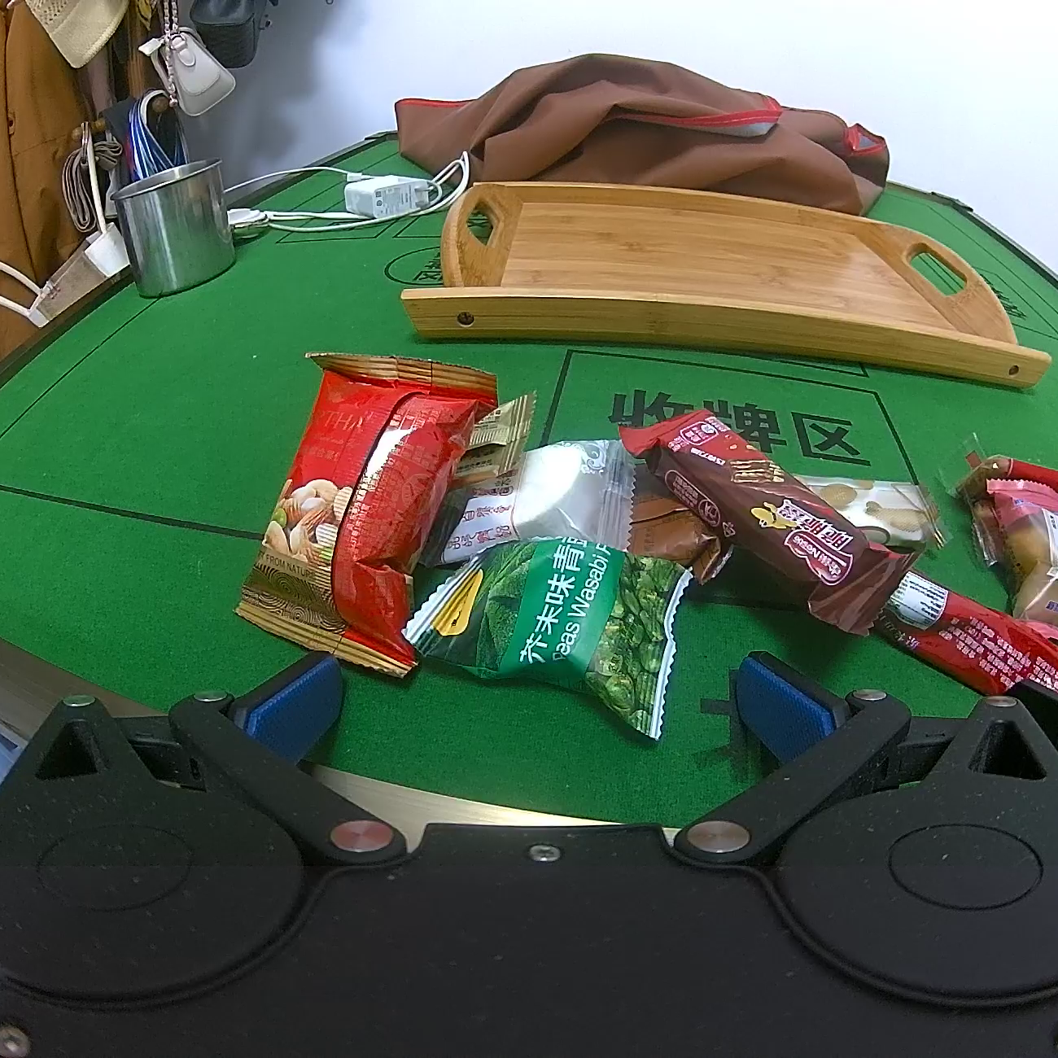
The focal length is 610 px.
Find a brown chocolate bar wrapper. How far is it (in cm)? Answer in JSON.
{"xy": [752, 504], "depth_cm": 15.6}
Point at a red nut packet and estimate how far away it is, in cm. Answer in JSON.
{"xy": [969, 640], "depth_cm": 14.5}
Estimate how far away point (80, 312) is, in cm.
36.2
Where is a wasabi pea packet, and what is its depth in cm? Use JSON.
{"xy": [562, 611], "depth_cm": 14.6}
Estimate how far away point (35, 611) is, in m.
0.17
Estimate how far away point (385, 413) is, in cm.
15.8
